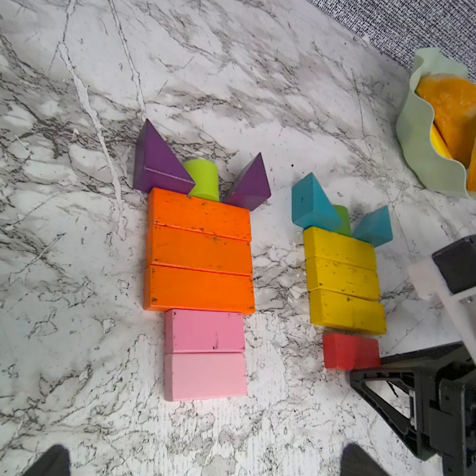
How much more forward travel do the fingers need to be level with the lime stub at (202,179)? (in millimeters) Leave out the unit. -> 209
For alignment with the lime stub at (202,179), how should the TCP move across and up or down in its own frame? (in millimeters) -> 4 to the right and 32 up
